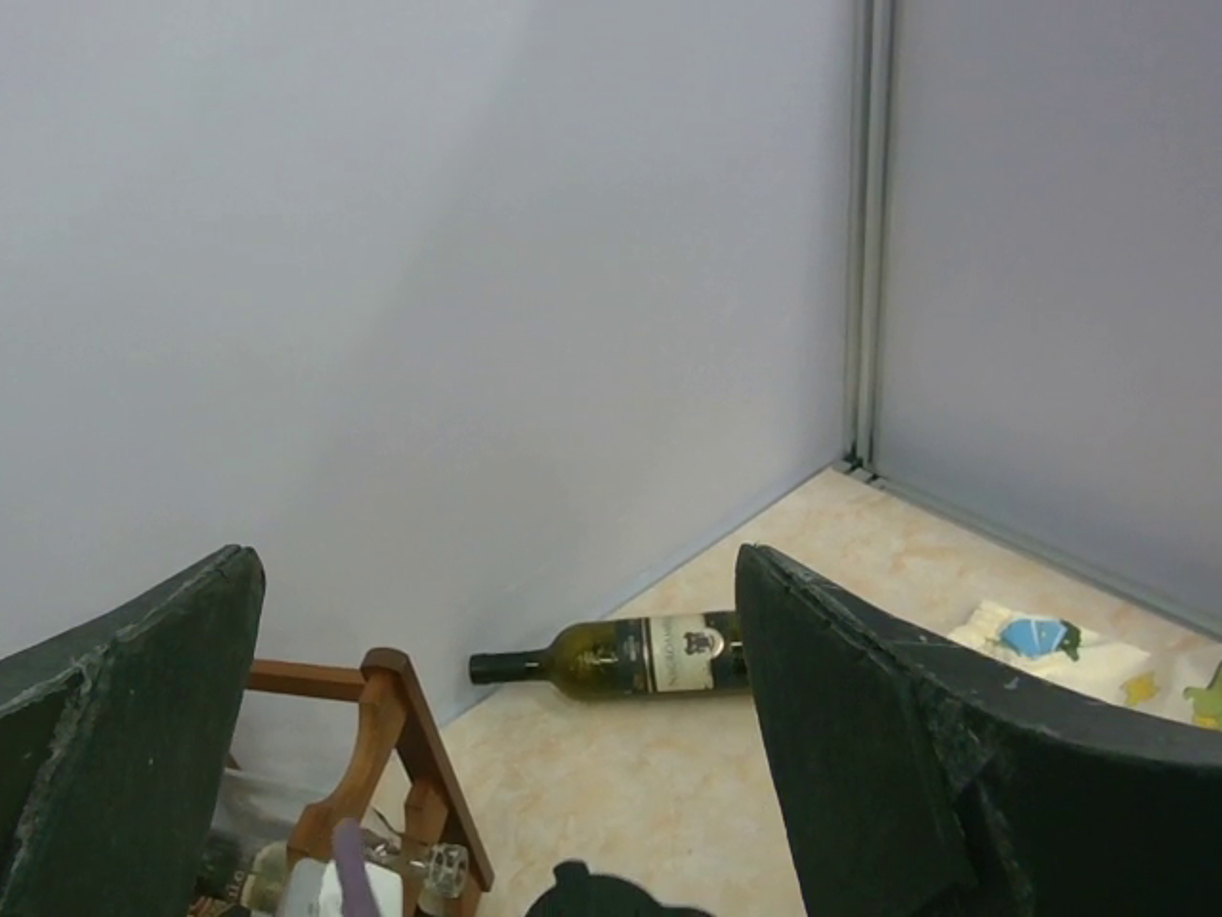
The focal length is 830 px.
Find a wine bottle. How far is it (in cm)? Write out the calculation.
Location: (669, 654)
Endpoints: (604, 622), (610, 696)
Apparent size = √((610 − 604)² + (696 − 622)²) = 74 px
True size ≈ 6.7 cm
Depth = focal length × true size ÷ apparent size = 830 × 6.7 ÷ 74 = 75.1 cm
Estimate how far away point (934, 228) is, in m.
0.828
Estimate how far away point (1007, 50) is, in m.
0.700
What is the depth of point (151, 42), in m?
0.486
